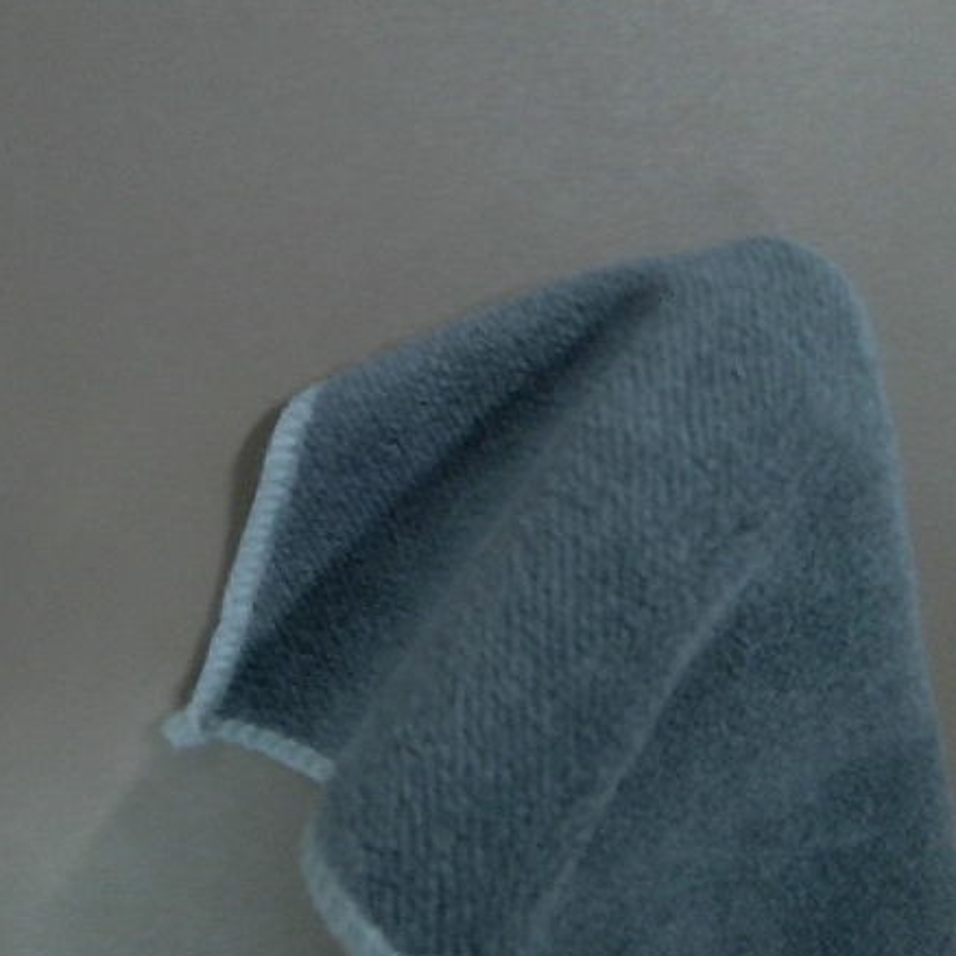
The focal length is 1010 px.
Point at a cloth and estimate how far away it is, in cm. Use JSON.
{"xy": [568, 607], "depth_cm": 15.5}
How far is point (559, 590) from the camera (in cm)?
15.5
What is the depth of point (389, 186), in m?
0.167
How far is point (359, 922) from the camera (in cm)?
14.5
